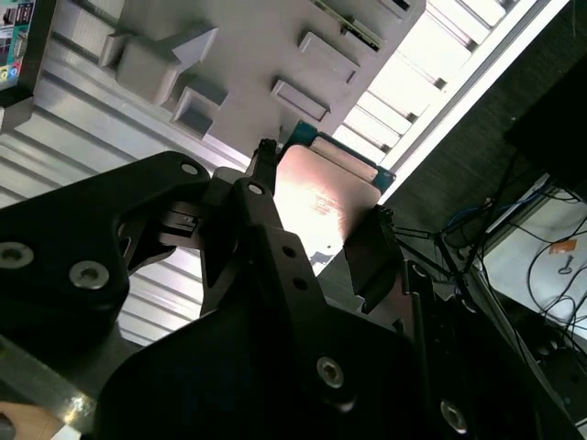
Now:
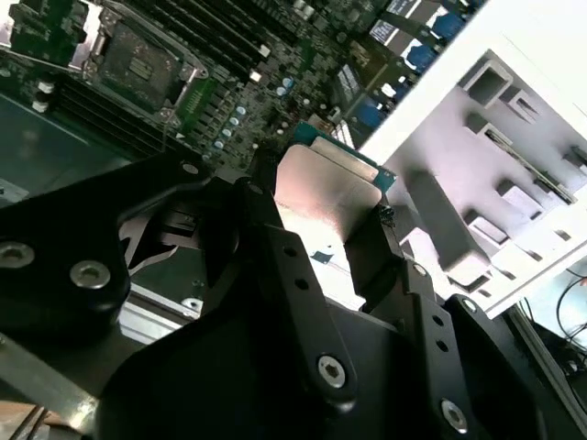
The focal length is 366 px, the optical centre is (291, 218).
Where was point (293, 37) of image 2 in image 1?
out of view
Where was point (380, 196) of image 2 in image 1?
moved
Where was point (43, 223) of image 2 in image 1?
on the gripper
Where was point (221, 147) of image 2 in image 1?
out of view
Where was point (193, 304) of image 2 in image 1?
out of view
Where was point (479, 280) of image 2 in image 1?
hidden
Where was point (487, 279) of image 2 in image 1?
hidden
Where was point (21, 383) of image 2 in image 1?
on the gripper
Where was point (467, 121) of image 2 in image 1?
out of view
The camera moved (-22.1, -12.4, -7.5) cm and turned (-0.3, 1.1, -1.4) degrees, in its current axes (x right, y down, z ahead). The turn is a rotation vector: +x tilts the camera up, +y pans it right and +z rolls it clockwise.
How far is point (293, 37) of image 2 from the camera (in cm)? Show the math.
Match in image 1: out of view, so can't triangulate
Depth by eye: about 30.0 cm
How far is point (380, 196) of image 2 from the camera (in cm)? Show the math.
Match in image 1: it moved, so can't triangulate
Depth by eye: about 14.1 cm
